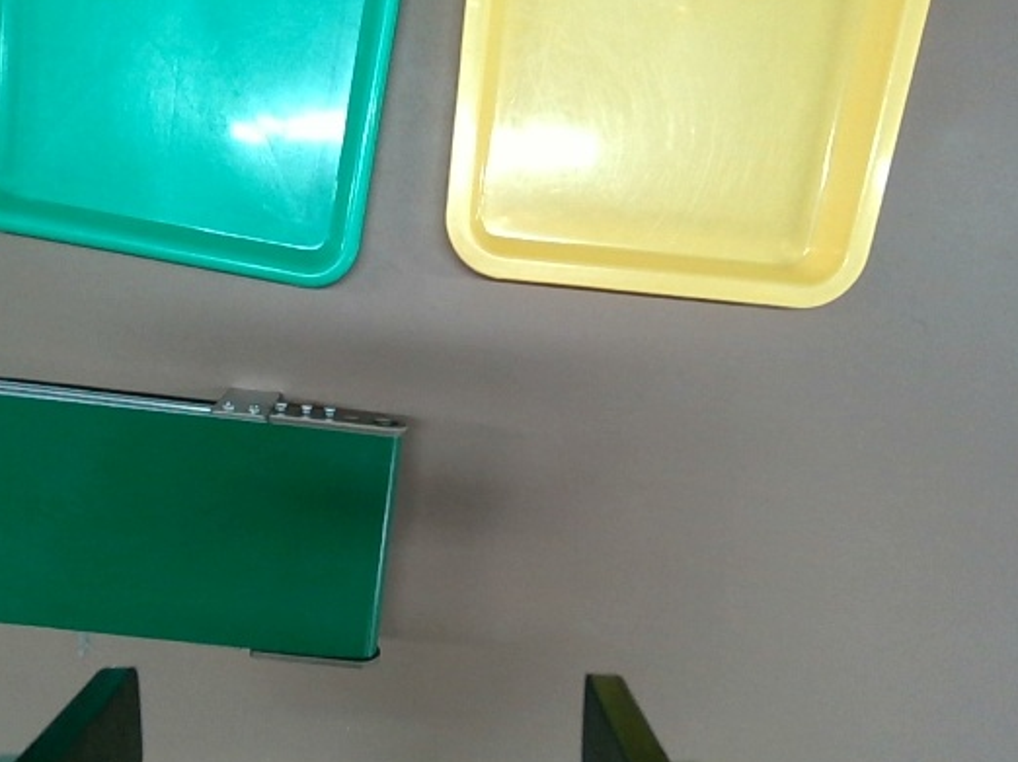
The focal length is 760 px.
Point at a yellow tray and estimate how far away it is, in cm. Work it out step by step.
Position in the image: (687, 123)
Endpoints: (458, 90), (897, 131)
Apparent span = sqrt((897 - 458)**2 + (131 - 90)**2) = 441 px
Real span ~ 26.4 cm
Distance from the camera = focal length * real span / apparent span = 760 * 26.4 / 441 = 45.5 cm
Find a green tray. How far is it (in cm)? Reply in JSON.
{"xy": [170, 112], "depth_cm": 46.3}
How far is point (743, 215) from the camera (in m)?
0.483
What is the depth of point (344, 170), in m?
0.465
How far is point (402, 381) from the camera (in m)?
0.508
